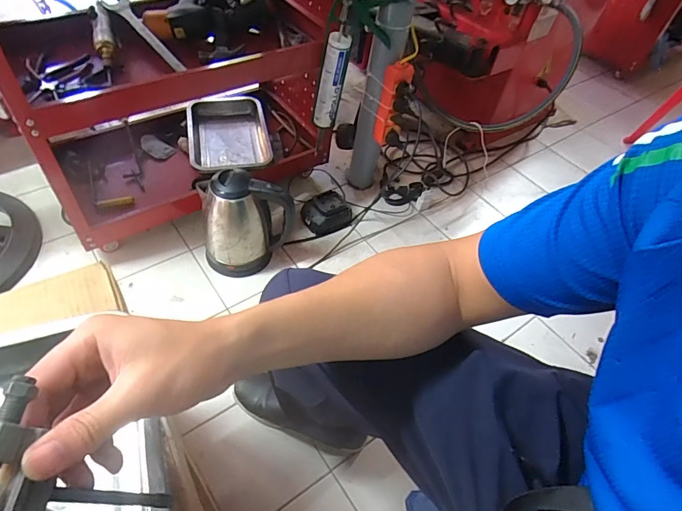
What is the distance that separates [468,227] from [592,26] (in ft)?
3.086

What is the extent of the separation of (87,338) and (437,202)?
106.1 cm

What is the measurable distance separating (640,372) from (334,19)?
817mm

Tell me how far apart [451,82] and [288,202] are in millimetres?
578

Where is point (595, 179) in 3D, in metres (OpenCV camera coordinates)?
(0.169, -0.051, 0.298)

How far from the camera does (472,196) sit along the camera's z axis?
122.1 cm

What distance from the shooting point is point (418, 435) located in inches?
15.95

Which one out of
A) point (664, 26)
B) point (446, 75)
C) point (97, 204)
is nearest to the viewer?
point (97, 204)

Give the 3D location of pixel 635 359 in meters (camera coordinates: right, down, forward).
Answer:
(0.186, 0.066, 0.286)

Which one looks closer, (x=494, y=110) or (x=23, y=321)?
(x=23, y=321)

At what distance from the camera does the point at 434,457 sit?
1.308ft

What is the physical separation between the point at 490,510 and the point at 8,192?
47.65 inches

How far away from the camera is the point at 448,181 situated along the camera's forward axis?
1243mm

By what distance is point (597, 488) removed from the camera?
33.3cm

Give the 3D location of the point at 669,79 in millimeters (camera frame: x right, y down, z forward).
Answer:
(1172, -632, 1617)

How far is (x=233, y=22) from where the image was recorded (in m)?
0.972

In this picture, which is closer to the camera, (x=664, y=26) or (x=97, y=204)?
(x=97, y=204)

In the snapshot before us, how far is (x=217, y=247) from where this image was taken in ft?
3.004

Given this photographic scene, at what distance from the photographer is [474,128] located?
1.042m

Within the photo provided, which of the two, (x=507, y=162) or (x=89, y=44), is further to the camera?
(x=507, y=162)

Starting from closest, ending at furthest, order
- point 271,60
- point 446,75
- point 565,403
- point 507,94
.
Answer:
point 565,403, point 271,60, point 446,75, point 507,94

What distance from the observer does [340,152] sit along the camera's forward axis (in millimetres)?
1251

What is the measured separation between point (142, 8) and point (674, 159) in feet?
3.260
